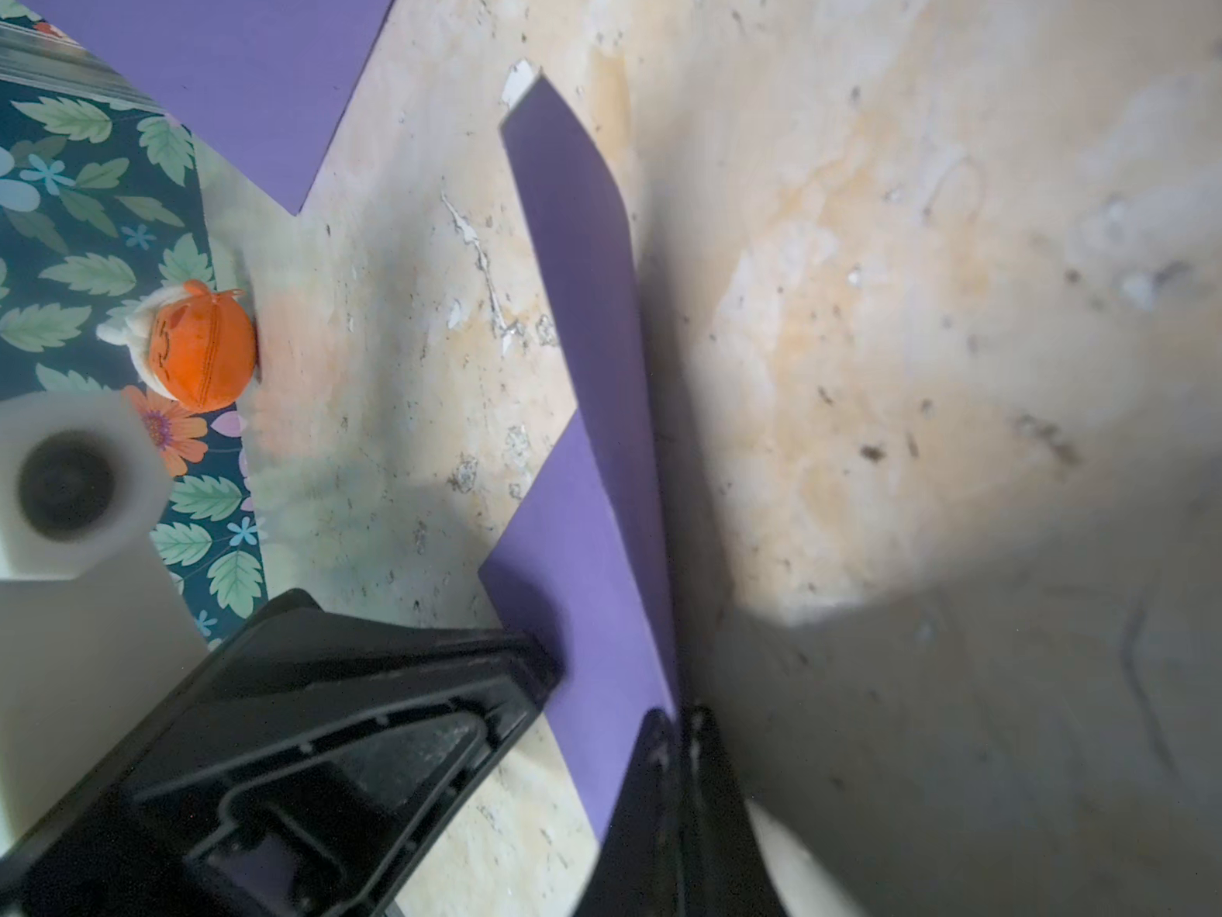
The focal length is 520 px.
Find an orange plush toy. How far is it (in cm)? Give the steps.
Position in the image: (188, 337)
Edge pixels: (143, 378), (246, 315)
Apparent size = √((246 - 143)² + (378 - 315)²) = 121 px
Actual size ≈ 9.7 cm
Distance from the camera = focal length · actual size / apparent size = 520 · 9.7 / 121 = 41.7 cm
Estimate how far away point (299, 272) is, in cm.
29.6
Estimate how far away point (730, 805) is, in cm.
7.0
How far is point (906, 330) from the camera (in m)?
0.07
